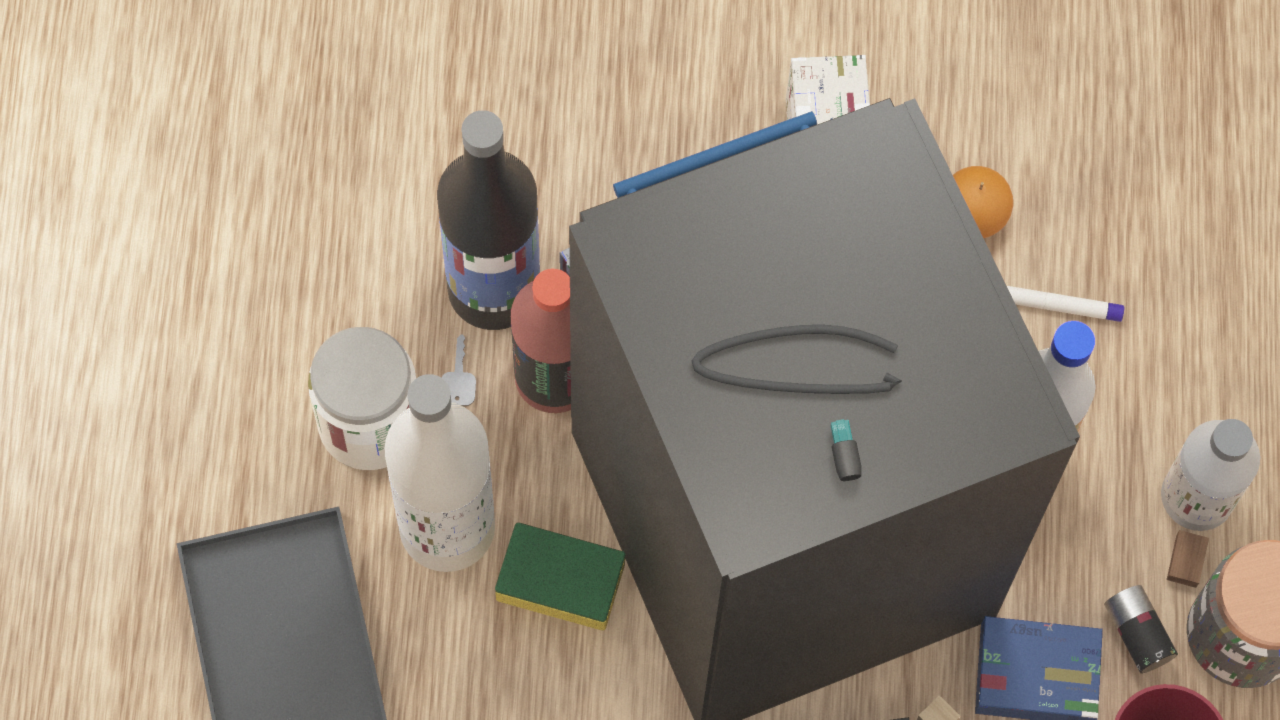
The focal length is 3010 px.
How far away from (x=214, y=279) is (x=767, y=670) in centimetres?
58.2

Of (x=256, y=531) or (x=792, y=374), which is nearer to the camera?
(x=792, y=374)

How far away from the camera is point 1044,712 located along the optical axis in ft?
7.57

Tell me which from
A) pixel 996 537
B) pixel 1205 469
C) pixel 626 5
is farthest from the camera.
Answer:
pixel 626 5

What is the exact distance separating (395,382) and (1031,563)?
523 millimetres

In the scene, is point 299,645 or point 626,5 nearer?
point 299,645

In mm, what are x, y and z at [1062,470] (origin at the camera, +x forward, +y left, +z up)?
(2023, -284, -74)

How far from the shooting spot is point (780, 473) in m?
1.96

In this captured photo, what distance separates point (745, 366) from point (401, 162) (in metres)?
0.59

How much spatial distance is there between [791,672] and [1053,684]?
21.6cm

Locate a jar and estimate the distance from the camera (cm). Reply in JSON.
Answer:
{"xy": [359, 393], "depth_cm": 229.6}

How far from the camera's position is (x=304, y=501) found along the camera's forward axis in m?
2.39

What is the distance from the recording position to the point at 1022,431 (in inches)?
77.80

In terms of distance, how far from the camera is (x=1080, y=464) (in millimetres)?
2409

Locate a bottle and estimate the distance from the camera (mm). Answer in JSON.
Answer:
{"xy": [487, 225], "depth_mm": 2257}

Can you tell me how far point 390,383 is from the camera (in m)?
2.30

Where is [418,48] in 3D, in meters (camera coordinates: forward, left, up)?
(2.531, 0.186, 0.262)

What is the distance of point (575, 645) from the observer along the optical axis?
7.705ft

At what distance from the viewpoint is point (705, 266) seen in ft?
6.61
